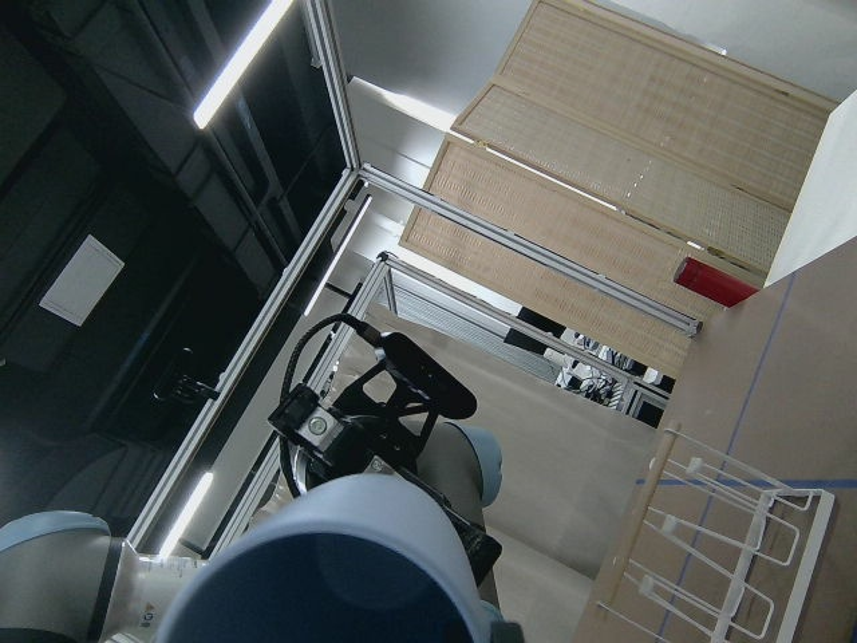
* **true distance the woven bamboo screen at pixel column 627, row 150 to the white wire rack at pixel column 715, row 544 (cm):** 151.5
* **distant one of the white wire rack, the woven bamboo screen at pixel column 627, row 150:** woven bamboo screen
